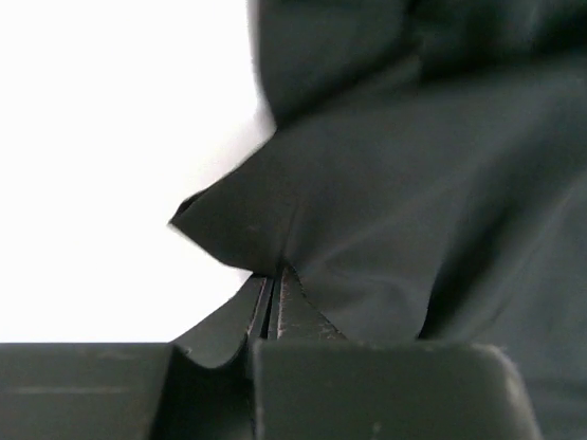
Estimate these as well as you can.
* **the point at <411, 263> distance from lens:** 20.0 cm
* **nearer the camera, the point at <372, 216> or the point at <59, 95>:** The point at <59, 95>
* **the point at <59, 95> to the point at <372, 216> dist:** 12.4 cm
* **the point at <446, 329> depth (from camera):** 22.2 cm
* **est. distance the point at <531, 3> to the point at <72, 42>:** 14.8 cm
